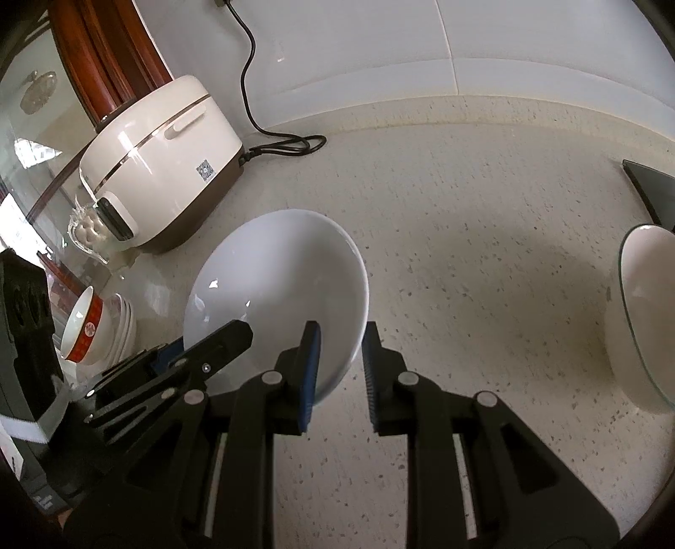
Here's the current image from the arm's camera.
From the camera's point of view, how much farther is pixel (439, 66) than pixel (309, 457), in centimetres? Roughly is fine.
Approx. 13 centimetres
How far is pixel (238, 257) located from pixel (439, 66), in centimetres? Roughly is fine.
Approx. 35 centimetres
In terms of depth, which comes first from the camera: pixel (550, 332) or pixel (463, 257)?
Pixel (550, 332)
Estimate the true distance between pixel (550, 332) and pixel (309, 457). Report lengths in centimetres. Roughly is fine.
Approx. 18 centimetres
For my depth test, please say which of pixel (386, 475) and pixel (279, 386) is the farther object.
Pixel (386, 475)
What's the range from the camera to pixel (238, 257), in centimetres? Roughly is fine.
Approx. 15 centimetres
